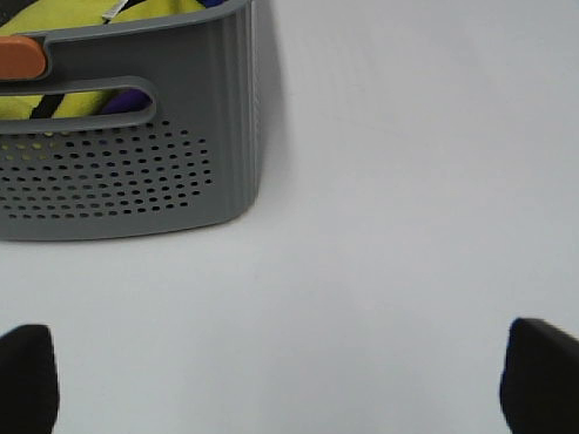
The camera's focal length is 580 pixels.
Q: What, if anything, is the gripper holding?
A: Nothing
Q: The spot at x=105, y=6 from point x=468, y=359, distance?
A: around 36.9 cm
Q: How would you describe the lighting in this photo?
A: The lighting is bright and fairly even, with only soft shadows.
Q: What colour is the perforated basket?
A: The perforated basket is grey.
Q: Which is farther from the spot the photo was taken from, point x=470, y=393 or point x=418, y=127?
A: point x=418, y=127
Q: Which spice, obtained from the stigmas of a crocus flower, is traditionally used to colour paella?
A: Saffron
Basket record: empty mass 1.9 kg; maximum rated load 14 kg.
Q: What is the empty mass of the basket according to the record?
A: 1.9 kg
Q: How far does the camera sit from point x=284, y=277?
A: around 40.9 cm
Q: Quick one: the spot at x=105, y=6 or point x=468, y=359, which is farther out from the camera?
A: the spot at x=105, y=6
